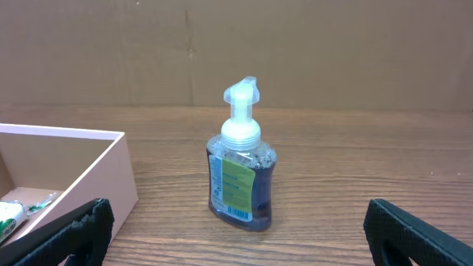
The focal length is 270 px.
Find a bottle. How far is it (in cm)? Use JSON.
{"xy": [241, 156], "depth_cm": 27.6}
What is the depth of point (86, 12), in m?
0.55
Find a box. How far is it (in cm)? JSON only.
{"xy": [37, 160], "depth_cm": 34.5}
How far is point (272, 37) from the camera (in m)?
0.56
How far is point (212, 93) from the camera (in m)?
0.62
